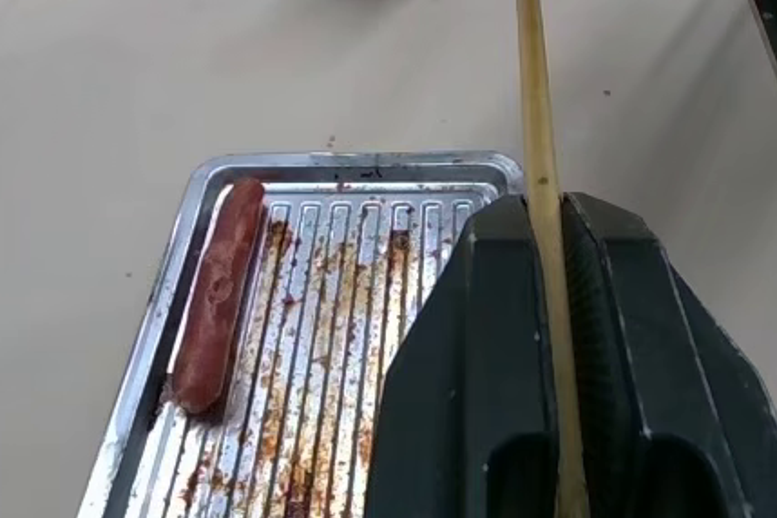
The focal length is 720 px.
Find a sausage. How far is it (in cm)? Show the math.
Location: (214, 306)
Endpoints: (192, 290), (239, 300)
Size in pixels = √((239 − 192)² + (300 − 290)²) = 48 px
Actual size ≈ 1.8 cm
Depth = focal length × actual size ÷ size in pixels = 720 × 1.8 ÷ 48 = 27.0 cm
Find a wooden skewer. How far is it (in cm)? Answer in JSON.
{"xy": [573, 515], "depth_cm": 6.7}
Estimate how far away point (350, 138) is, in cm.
31.5
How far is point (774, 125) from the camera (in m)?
0.315
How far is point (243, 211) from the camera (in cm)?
27.9
